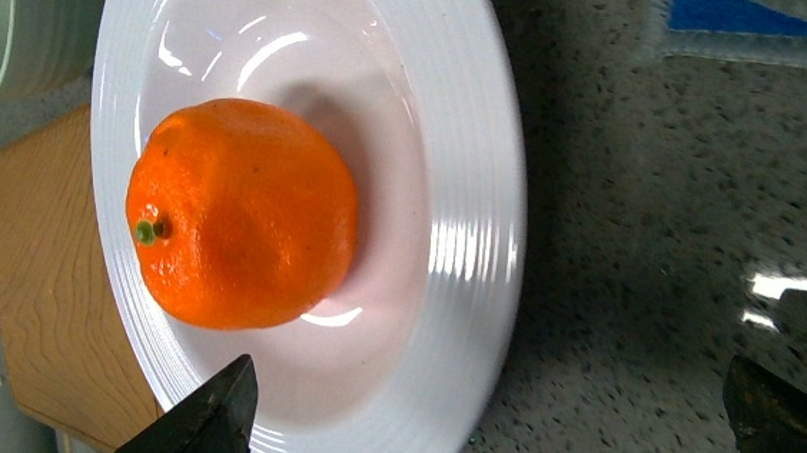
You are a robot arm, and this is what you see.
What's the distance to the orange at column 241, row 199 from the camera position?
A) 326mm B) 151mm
B
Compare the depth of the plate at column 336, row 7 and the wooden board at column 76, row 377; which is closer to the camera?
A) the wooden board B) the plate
B
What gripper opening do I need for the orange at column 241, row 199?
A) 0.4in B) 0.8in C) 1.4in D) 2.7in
D
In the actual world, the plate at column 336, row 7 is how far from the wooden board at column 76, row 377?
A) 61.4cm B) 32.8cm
B
